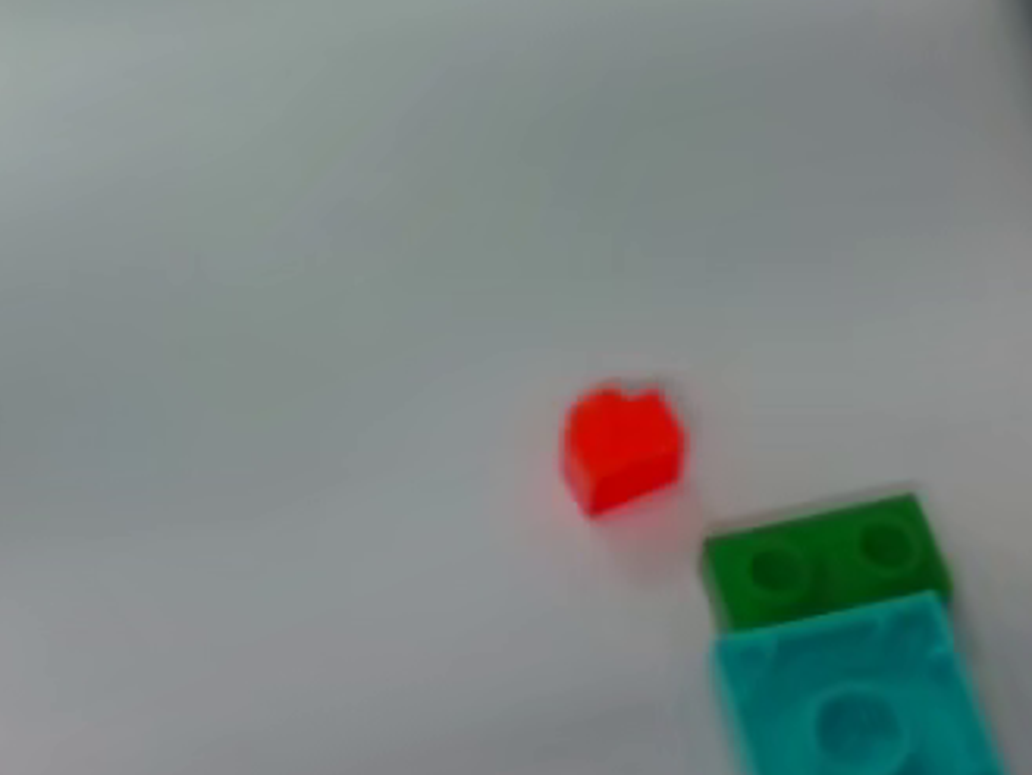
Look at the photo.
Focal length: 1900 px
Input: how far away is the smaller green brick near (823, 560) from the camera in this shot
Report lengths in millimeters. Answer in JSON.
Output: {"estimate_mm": 274}
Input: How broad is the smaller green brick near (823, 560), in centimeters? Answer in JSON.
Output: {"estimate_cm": 1.4}
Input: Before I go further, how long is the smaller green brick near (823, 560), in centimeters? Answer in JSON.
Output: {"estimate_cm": 3.2}
